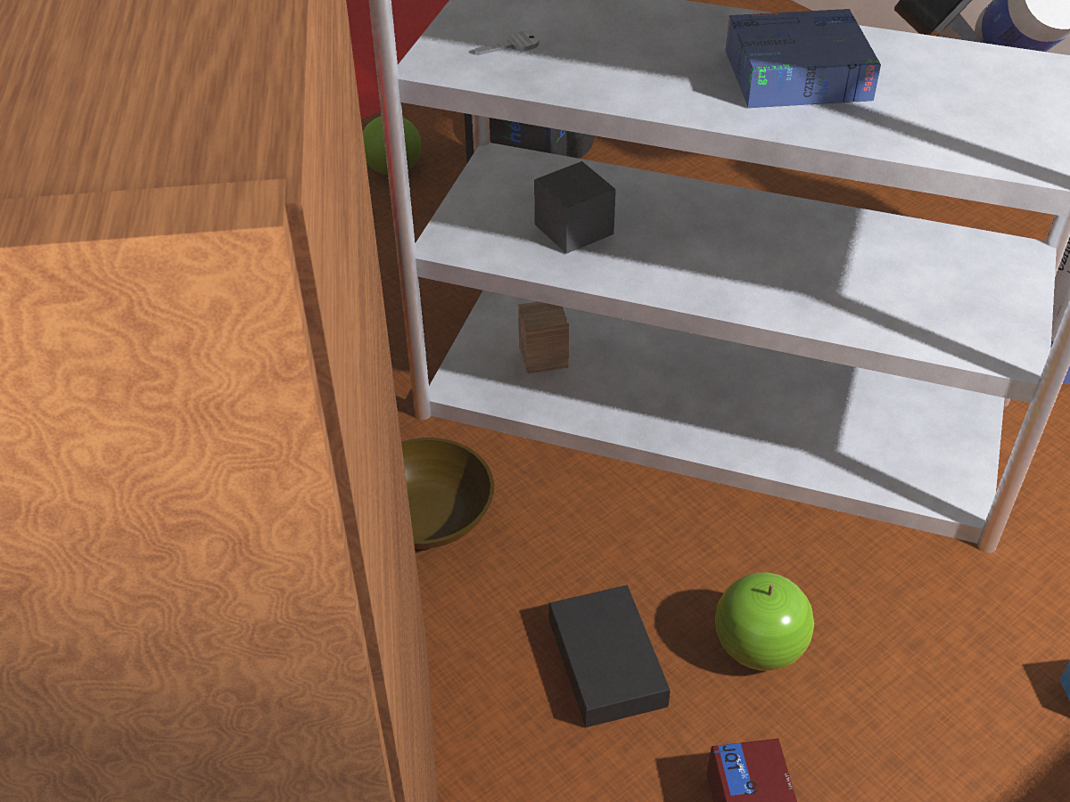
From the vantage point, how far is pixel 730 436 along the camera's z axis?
1008 mm

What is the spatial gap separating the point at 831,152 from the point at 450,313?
470 mm

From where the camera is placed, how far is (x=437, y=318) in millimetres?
1143

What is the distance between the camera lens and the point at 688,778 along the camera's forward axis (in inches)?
32.01

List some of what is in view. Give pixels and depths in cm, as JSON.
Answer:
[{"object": "block", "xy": [574, 207], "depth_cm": 90.9}, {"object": "box", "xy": [802, 58], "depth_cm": 78.8}]

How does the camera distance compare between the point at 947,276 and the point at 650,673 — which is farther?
the point at 947,276

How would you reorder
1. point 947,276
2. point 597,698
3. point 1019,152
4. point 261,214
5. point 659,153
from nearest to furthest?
point 261,214
point 1019,152
point 597,698
point 947,276
point 659,153

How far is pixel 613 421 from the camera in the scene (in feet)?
3.350

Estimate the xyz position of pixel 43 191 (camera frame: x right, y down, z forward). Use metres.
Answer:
(-0.105, -0.045, 0.265)

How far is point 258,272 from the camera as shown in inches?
10.32

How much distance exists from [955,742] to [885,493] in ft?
0.677

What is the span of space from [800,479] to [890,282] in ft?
0.559

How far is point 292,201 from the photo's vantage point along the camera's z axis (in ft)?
0.859

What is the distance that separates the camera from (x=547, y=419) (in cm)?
102.4

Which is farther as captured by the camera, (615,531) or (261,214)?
(615,531)

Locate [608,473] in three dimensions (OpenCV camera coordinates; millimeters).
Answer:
(60, 59, 1004)

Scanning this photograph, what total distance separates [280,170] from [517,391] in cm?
78.0

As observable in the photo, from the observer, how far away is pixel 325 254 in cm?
30.9
